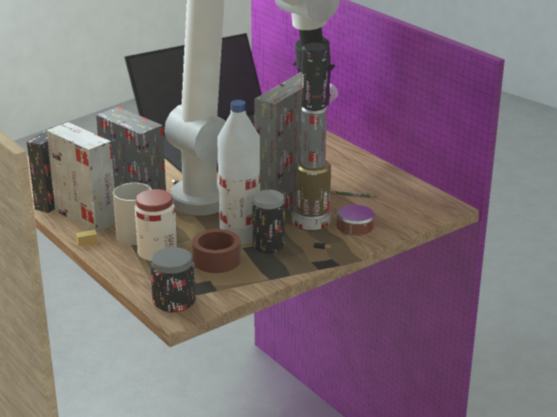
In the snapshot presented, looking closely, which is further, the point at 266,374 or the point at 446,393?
the point at 266,374

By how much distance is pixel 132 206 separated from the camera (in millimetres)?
2268

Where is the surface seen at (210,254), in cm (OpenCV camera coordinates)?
(-13.9, 9.5, 219.2)

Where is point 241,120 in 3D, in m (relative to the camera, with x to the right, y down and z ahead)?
(-0.076, -0.181, 2.205)

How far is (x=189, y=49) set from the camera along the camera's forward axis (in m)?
2.29

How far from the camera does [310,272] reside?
2216 mm

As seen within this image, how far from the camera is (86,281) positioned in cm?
384.2

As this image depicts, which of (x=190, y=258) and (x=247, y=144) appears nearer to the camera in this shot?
(x=190, y=258)

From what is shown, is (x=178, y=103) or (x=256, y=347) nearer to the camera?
(x=178, y=103)

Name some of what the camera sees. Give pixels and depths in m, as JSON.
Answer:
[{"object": "can", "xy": [313, 189], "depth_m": 2.320}]

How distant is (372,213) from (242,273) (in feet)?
1.12

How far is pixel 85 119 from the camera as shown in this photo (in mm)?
5105

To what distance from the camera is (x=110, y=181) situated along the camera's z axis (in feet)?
7.67

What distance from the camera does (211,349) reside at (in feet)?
11.41

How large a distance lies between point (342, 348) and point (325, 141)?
964mm

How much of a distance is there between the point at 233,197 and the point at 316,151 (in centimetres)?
20.2

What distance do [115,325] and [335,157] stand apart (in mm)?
1247

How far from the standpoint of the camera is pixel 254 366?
340.1 cm
